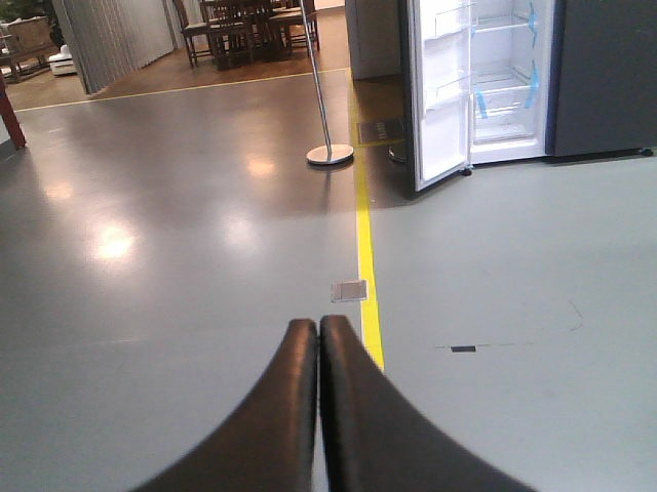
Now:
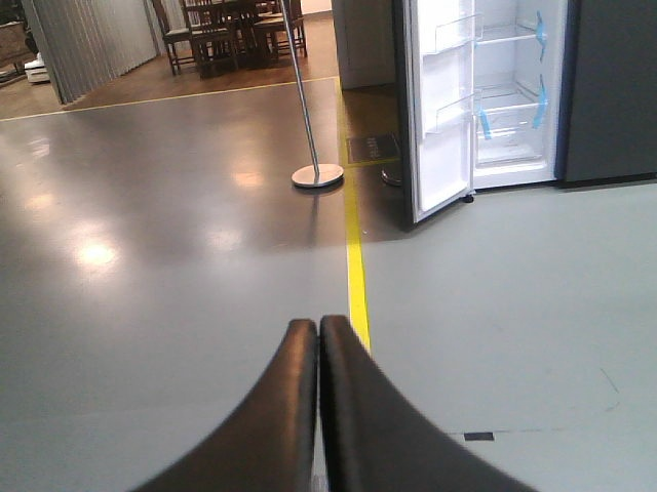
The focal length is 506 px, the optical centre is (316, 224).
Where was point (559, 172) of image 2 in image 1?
[549, 148]
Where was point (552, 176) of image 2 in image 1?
[543, 152]
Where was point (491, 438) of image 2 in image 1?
[473, 350]
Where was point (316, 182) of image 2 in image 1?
[329, 160]
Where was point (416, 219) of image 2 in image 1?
[418, 188]
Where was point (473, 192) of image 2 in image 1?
[471, 166]
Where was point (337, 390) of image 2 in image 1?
on the gripper
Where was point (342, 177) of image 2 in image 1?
[352, 156]
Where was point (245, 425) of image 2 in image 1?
on the gripper
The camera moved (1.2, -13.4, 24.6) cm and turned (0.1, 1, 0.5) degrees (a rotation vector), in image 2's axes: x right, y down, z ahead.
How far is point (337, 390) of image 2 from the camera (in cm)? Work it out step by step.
Match in image 1: it moves with the camera, so can't triangulate
Depth by eye ≈ 9.2 cm
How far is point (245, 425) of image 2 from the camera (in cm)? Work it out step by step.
Match in image 1: it moves with the camera, so can't triangulate
Depth by eye ≈ 8.2 cm
